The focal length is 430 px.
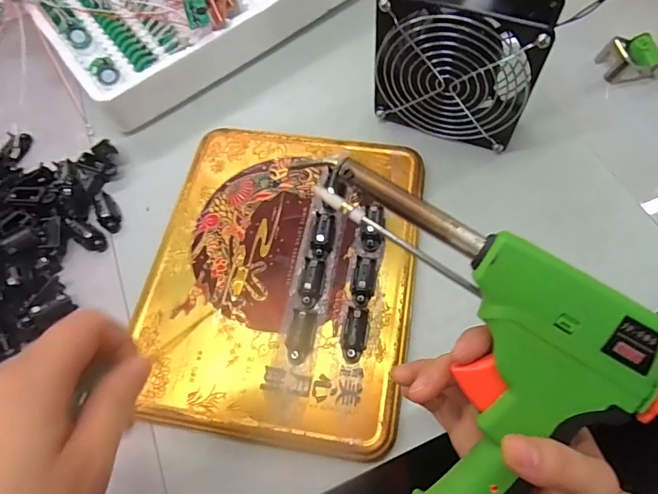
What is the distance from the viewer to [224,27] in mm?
395

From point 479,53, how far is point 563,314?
19.7 cm

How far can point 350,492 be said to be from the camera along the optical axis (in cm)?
42.6

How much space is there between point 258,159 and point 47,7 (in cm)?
27.8

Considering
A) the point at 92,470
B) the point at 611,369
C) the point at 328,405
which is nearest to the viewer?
the point at 92,470

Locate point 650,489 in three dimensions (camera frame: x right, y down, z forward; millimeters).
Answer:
(398, 299, 519)

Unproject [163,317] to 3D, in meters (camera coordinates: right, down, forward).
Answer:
(-0.119, 0.051, 0.317)

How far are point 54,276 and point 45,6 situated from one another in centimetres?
28.3

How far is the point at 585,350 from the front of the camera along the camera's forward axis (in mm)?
178

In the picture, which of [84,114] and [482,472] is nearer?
[482,472]

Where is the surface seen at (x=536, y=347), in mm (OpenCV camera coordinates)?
(90, 44, 185)

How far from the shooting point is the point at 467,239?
198mm

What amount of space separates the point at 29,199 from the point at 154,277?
12.6 centimetres

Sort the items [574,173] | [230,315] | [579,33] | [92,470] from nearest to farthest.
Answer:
[92,470]
[230,315]
[574,173]
[579,33]

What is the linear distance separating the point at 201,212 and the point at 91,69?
186 millimetres

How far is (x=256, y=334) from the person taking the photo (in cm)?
30.4

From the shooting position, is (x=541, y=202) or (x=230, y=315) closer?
(x=230, y=315)

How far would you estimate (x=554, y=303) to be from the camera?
180 mm

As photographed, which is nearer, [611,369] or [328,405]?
[611,369]

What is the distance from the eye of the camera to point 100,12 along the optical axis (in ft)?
1.433

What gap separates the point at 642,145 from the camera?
0.379m

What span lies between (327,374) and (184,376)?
0.318ft

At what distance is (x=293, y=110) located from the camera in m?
0.421
